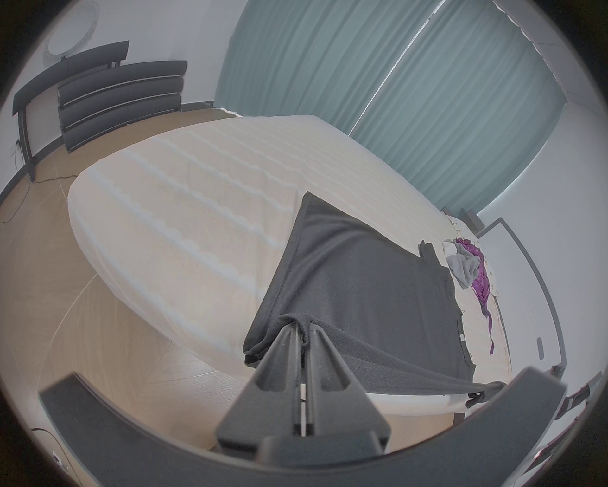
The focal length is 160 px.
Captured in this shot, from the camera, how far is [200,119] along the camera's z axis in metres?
1.181

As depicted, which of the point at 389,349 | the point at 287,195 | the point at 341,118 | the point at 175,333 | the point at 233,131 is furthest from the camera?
the point at 341,118

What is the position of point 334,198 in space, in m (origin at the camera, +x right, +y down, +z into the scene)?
(0.075, -0.111, 0.393)

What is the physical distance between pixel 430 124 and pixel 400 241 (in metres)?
1.511

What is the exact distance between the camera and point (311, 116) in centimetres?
102.8

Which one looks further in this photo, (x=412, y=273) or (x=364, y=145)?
(x=364, y=145)

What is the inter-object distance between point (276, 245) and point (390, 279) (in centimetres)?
22.5

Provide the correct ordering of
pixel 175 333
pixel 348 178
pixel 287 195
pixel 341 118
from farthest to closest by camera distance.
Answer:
pixel 341 118
pixel 348 178
pixel 287 195
pixel 175 333

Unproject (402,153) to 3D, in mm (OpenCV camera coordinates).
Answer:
(960, -881, 1333)

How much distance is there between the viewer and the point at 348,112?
1.256 metres

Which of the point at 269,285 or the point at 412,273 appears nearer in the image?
the point at 269,285

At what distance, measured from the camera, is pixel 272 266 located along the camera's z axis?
21.9 centimetres

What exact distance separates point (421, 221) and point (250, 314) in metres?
0.809

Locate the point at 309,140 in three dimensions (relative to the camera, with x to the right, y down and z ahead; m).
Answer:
(0.023, -0.425, 0.607)

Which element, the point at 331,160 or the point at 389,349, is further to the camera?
the point at 331,160

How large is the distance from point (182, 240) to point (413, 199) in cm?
107.6

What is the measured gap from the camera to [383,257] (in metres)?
0.331

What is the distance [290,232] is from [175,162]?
0.849 ft

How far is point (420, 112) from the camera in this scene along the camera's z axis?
101.2 cm

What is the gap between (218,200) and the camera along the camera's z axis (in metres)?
0.239

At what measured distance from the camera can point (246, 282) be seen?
0.623ft

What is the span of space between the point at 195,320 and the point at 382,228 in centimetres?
44.8

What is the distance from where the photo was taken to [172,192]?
0.205 metres
